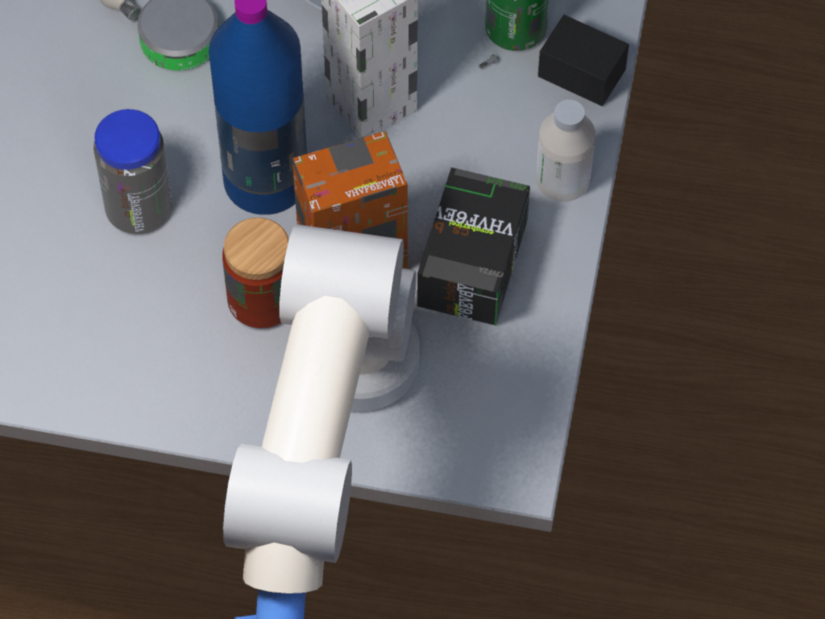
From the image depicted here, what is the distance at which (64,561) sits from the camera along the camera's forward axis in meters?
3.365

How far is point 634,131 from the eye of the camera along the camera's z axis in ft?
12.088

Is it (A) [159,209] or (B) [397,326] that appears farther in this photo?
(A) [159,209]

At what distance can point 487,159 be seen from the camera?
2744 millimetres

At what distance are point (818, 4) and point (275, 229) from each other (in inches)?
57.42

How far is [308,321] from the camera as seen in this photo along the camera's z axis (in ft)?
7.531

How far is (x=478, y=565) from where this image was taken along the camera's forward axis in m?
3.364

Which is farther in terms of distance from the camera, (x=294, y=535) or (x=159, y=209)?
(x=159, y=209)

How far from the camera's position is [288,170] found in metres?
2.653

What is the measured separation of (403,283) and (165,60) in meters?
0.443

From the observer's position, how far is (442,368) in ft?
8.610

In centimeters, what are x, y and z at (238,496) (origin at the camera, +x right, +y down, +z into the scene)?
(-14.7, 15.8, 222.9)

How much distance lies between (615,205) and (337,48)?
102.9 centimetres

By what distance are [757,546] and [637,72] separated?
73.8 centimetres

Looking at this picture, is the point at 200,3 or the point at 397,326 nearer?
the point at 397,326

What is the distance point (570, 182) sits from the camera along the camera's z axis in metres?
2.687

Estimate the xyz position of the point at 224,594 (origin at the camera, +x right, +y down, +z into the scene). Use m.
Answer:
(-0.238, 0.360, 3.343)
